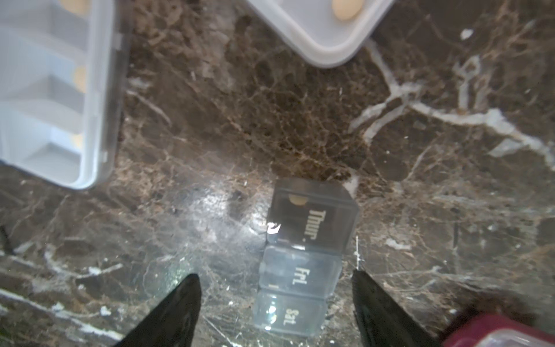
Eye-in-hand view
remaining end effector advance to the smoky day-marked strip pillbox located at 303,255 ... 0.006 m
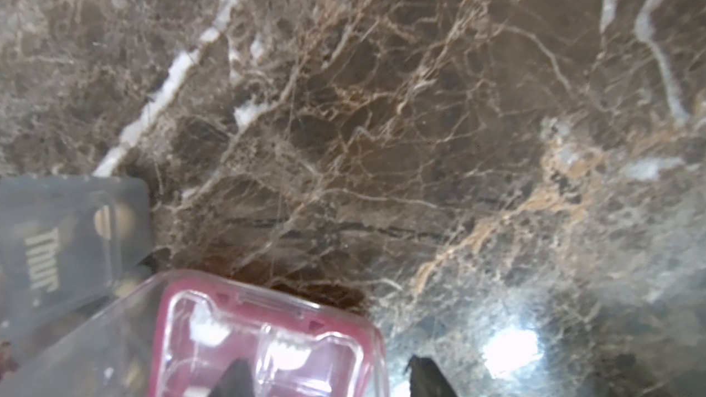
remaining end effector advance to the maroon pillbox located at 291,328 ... 0.017 m
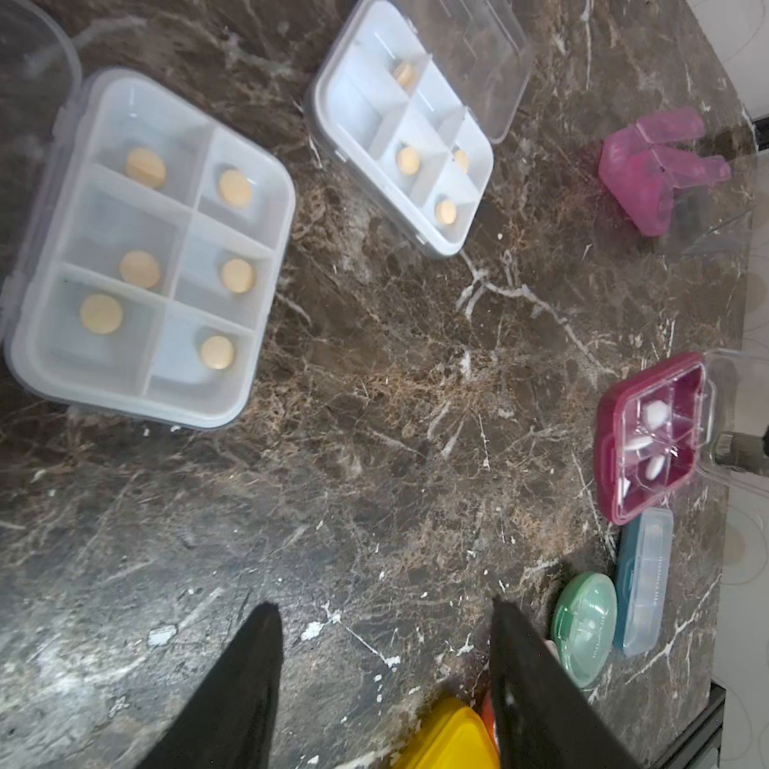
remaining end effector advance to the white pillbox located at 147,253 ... 0.080 m
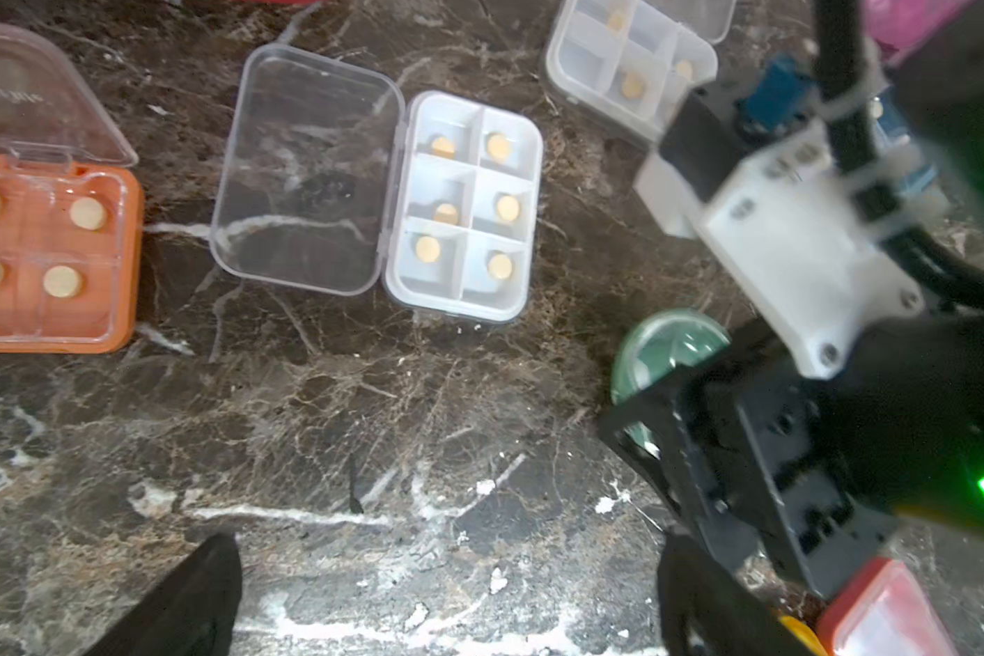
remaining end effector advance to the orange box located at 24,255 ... 0.098 m
